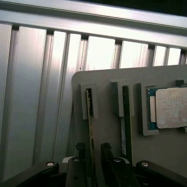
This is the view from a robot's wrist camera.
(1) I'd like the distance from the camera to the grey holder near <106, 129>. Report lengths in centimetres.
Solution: 17.7 centimetres.
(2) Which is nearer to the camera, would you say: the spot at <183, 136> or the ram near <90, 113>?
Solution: The ram near <90, 113>.
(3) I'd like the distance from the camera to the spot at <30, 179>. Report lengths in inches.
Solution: 3.1 inches.
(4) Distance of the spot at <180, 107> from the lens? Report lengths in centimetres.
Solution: 17.1 centimetres.
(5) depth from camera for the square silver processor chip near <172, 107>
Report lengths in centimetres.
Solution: 16.9 centimetres.
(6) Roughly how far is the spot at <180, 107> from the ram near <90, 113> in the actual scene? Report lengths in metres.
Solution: 0.098 metres.
